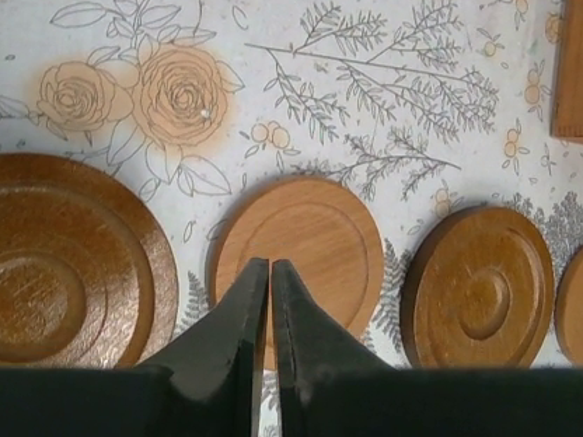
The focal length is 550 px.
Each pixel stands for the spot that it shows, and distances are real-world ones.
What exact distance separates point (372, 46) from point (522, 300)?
0.171 metres

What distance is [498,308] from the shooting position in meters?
0.314

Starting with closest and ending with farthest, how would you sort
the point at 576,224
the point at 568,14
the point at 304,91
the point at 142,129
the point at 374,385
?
the point at 374,385 → the point at 142,129 → the point at 304,91 → the point at 568,14 → the point at 576,224

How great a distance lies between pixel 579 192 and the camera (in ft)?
1.148

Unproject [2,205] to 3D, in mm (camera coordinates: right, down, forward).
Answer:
(-99, -5, 184)

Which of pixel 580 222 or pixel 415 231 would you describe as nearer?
pixel 415 231

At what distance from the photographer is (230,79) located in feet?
0.753

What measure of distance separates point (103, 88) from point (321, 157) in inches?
4.00

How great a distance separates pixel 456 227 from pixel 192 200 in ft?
0.460

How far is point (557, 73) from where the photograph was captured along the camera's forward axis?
328mm

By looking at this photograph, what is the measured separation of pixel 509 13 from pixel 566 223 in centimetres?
13.6

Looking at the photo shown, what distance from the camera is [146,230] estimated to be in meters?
0.206

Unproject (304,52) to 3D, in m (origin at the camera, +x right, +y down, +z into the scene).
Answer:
(0.006, -0.075, 0.245)

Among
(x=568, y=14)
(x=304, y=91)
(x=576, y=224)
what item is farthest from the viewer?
(x=576, y=224)

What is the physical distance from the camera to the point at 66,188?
0.192 metres

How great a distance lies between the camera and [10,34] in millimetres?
188

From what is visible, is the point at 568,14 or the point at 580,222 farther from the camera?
the point at 580,222

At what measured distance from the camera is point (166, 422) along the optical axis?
0.034 m

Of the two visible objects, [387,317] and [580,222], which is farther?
[580,222]

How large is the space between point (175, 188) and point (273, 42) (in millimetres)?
77

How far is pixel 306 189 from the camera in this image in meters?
0.244

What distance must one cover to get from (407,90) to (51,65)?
0.167m

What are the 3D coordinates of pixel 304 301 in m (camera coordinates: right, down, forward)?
(0.003, 0.017, 0.110)
